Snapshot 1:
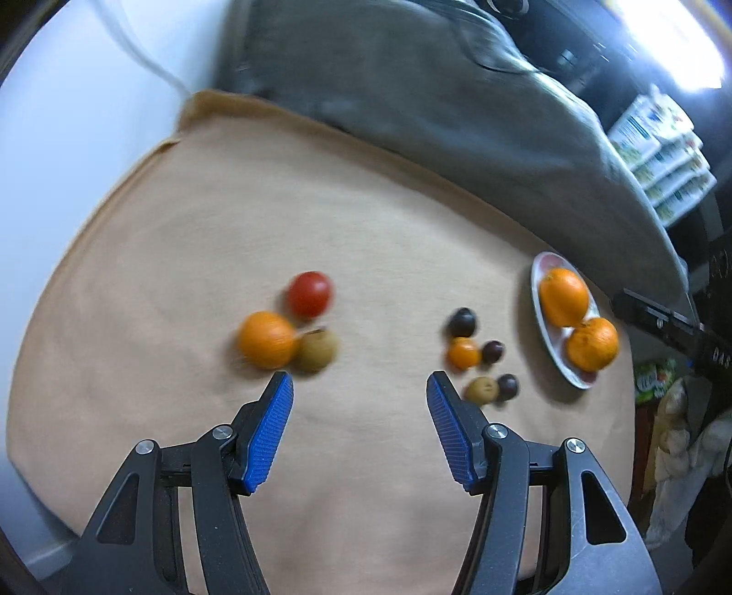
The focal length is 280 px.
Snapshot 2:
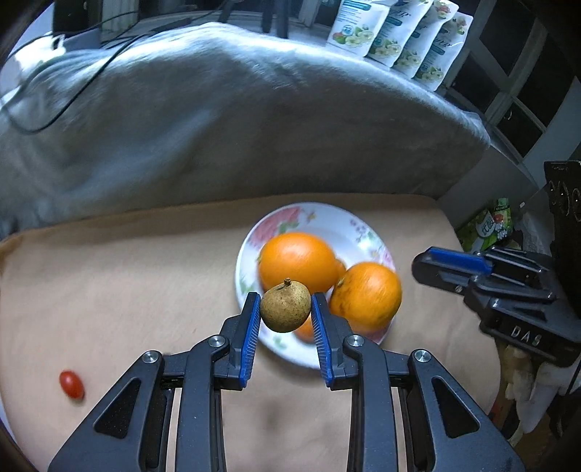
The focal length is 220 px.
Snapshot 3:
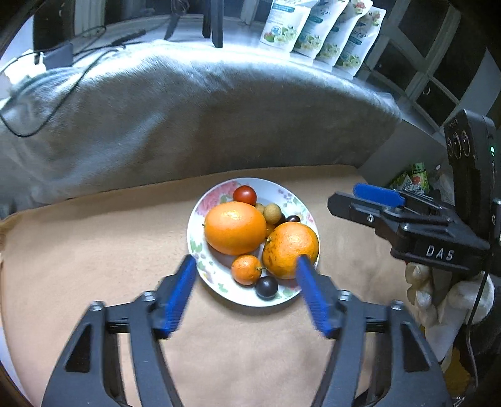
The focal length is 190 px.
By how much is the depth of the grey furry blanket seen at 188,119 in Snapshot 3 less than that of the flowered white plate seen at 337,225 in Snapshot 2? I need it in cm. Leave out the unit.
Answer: 8.1
